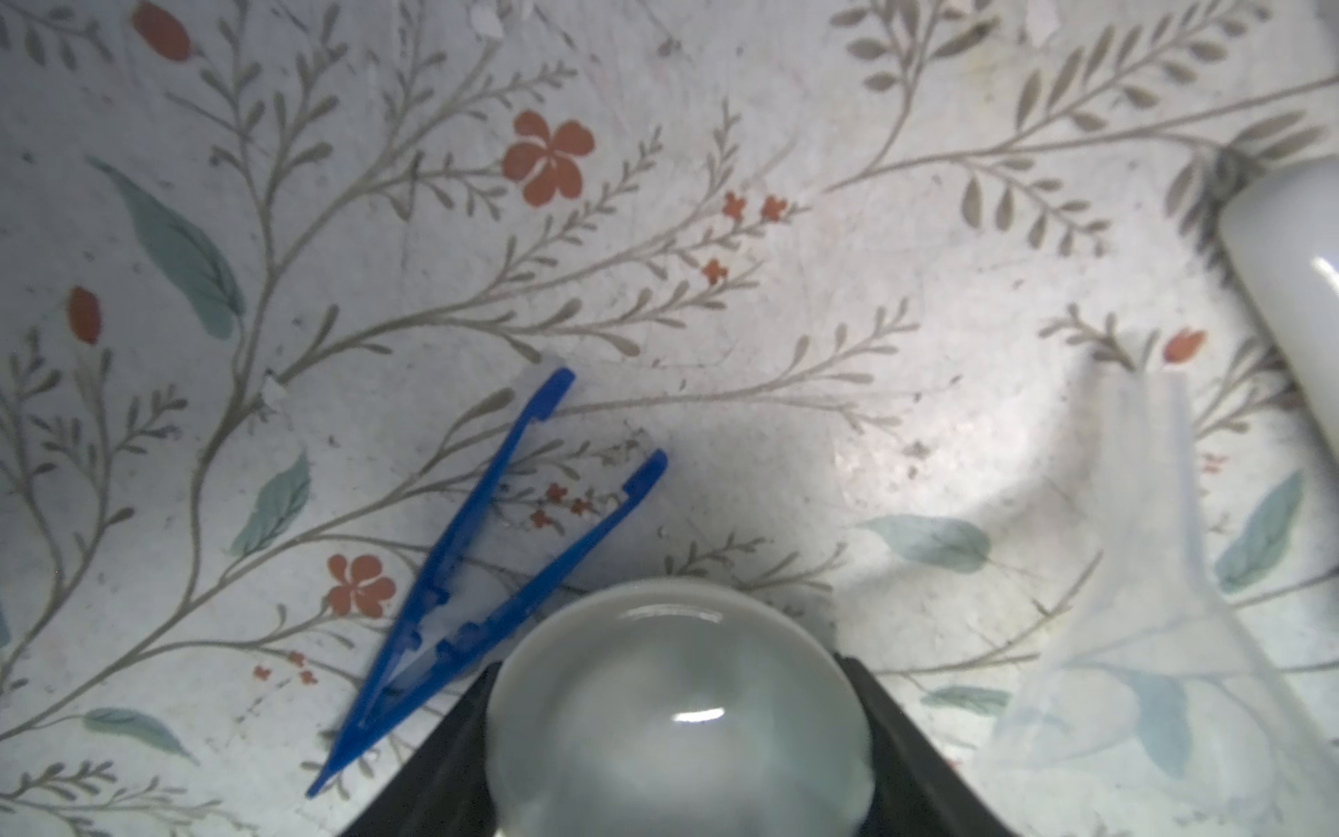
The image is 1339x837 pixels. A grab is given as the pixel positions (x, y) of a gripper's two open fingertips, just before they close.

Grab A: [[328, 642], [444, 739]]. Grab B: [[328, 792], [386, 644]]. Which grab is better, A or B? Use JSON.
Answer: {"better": "A", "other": "slips"}

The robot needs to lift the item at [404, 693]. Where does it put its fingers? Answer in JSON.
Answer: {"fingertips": [[328, 624], [449, 741]]}

